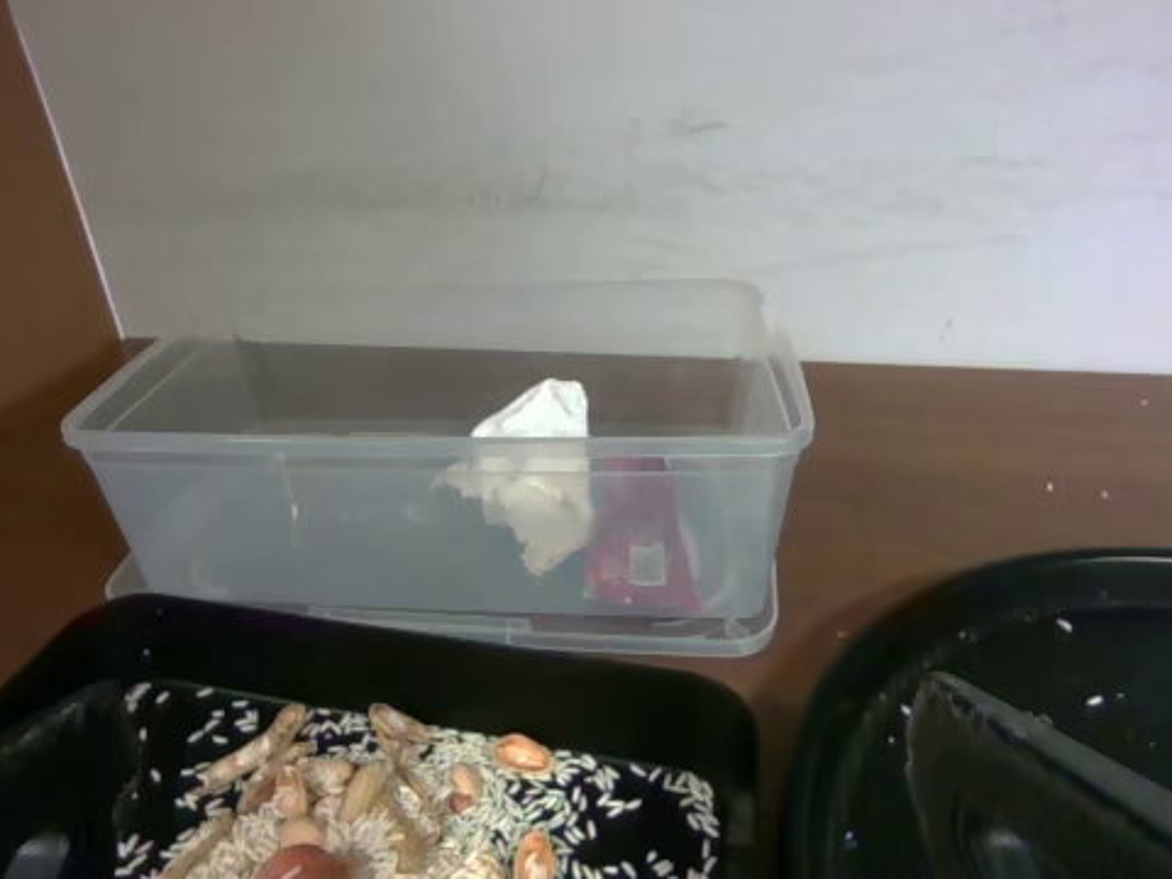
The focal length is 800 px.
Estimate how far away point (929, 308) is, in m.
0.566
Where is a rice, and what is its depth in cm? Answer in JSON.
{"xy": [496, 797], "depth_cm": 28.7}
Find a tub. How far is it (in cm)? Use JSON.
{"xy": [306, 489], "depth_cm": 30.3}
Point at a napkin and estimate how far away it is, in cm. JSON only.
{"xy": [531, 465], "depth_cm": 30.0}
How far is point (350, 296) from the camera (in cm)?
67.3
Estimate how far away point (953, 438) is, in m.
0.490
